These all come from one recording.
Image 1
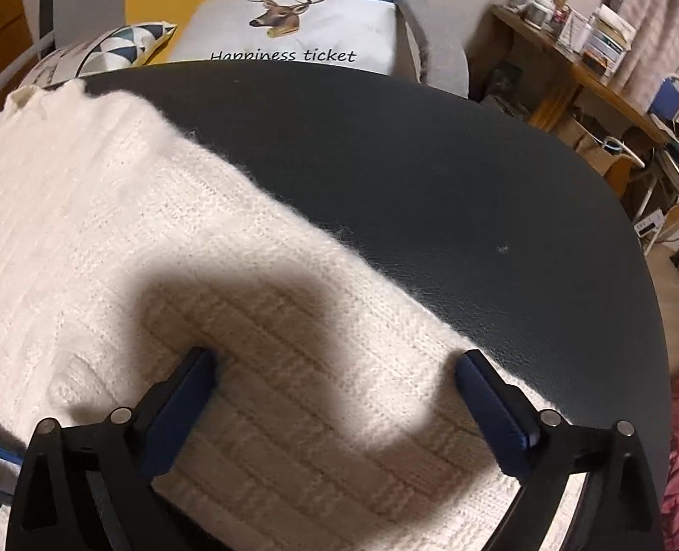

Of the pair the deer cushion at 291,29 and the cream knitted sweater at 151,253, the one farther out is the deer cushion.
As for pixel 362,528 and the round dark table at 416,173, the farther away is the round dark table at 416,173.
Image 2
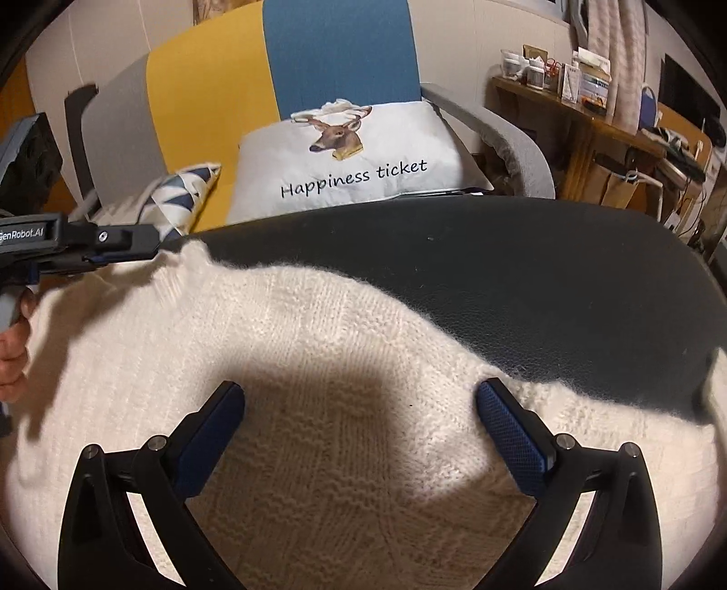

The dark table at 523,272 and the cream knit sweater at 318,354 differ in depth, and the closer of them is the cream knit sweater.
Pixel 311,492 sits 8.5 cm from the camera.
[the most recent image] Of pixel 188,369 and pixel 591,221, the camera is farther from pixel 591,221.
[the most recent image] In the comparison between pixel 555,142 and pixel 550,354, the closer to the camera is pixel 550,354.
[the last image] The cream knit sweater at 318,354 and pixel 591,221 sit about 25.2 cm from each other.
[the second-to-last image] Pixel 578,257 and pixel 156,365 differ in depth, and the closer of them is pixel 156,365.
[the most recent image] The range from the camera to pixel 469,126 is 40.7 cm.
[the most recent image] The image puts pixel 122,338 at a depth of 13.5 cm.
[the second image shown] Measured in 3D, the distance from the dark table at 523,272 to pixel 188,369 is 19.8 cm.
